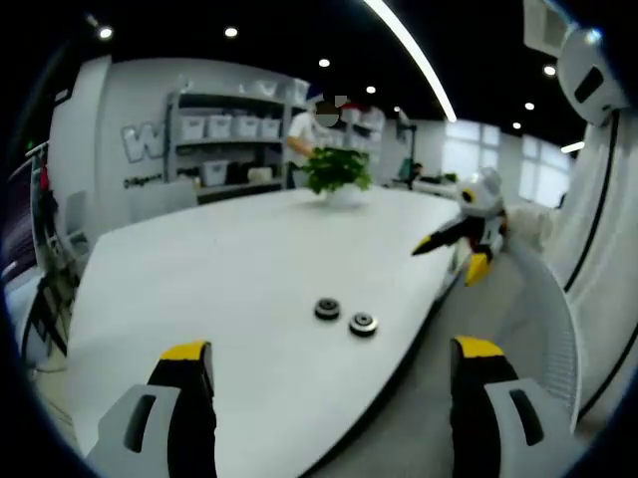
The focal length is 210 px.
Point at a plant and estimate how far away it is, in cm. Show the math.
Location: (333, 168)
Edge pixels: (304, 172), (366, 167)
Span in pixels = sqrt((366 - 304)^2 + (172 - 167)^2) = 62 px
Actual span ≈ 29.7 cm
Depth = focal length * actual span / span in pixels = 210 * 29.7 / 62 = 100.6 cm
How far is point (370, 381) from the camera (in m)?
0.223
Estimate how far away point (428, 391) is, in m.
0.199
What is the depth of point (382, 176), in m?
5.271
